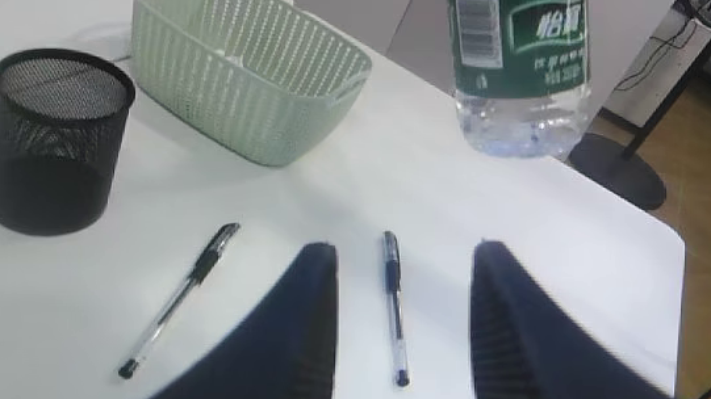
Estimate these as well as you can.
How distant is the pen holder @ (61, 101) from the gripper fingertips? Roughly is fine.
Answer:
approx. 16 inches
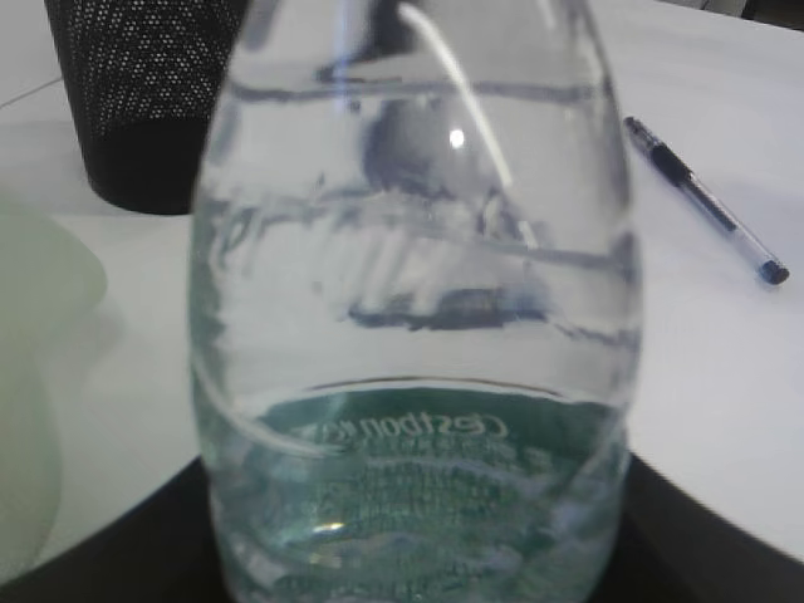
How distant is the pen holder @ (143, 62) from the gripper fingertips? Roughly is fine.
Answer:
approx. 7 inches
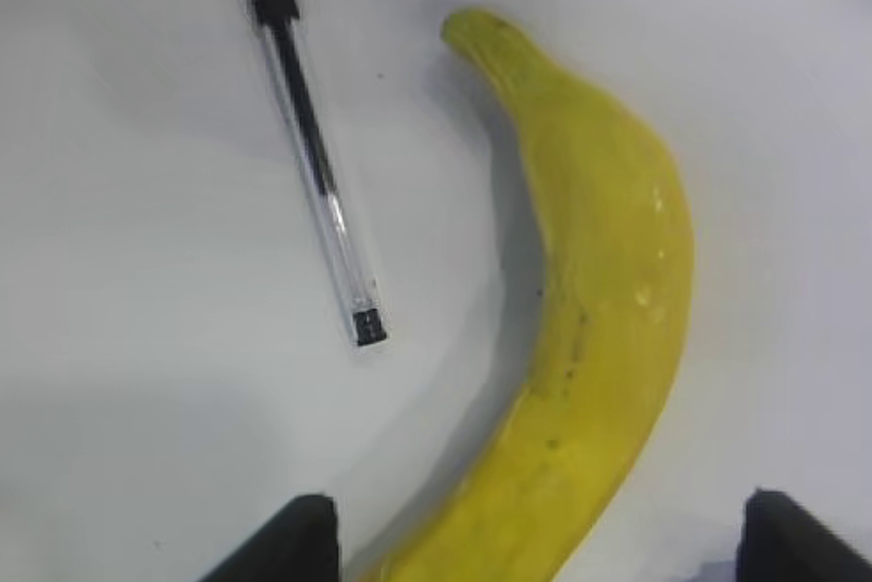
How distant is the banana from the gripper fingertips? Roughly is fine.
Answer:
approx. 4 inches
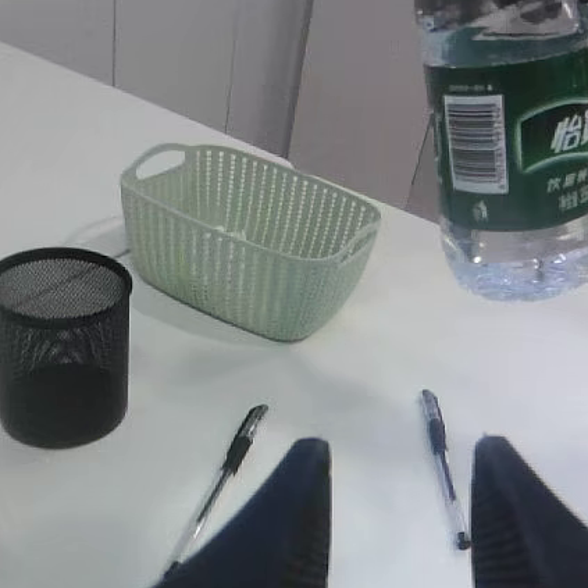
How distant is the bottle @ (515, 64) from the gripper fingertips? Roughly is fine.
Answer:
approx. 8 inches
